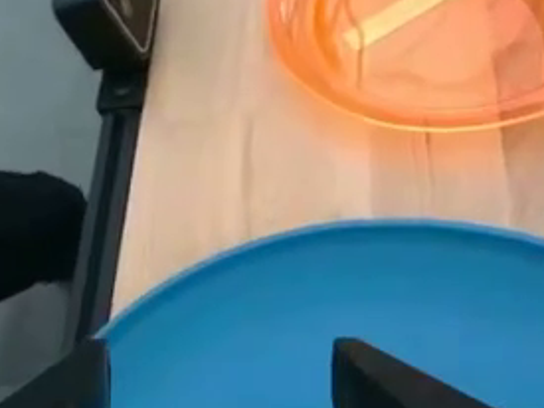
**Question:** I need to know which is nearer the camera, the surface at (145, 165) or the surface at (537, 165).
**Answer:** the surface at (537, 165)

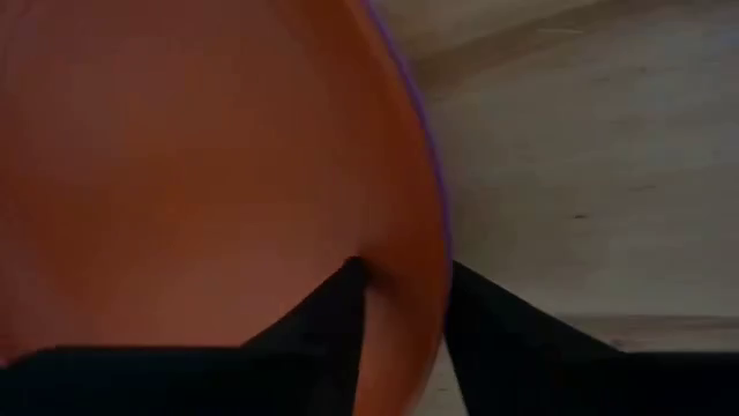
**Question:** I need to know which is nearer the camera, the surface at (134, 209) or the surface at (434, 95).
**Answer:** the surface at (434, 95)

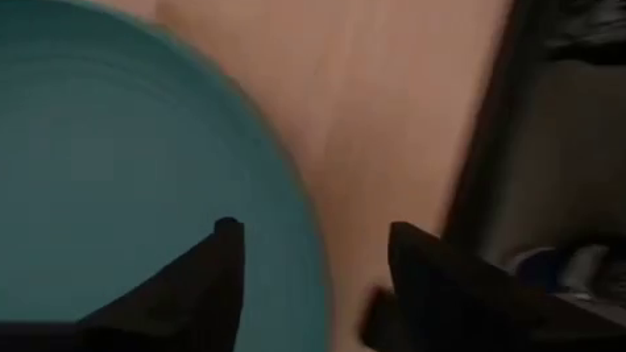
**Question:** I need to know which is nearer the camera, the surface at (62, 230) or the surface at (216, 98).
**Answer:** the surface at (216, 98)

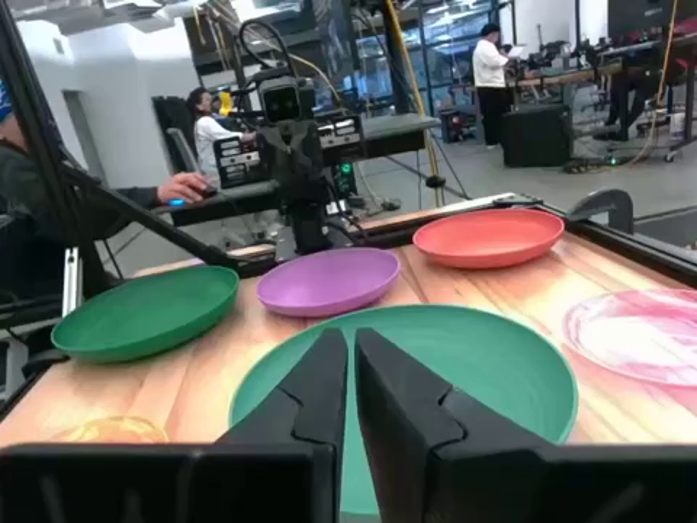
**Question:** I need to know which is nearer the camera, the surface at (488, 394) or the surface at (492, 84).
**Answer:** the surface at (488, 394)

